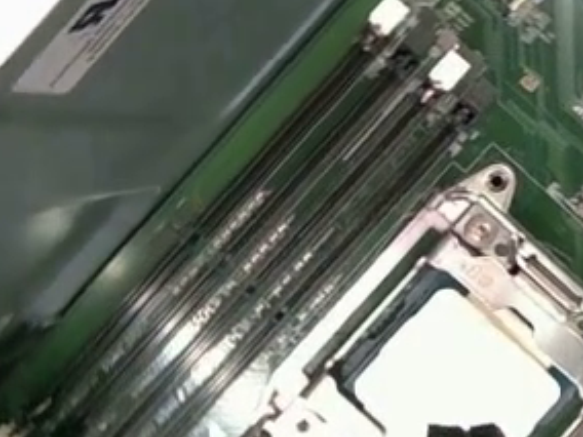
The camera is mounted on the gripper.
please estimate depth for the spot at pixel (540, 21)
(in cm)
20.6 cm
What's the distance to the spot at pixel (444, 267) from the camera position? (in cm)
21.1 cm
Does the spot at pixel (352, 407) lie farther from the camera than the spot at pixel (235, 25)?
yes
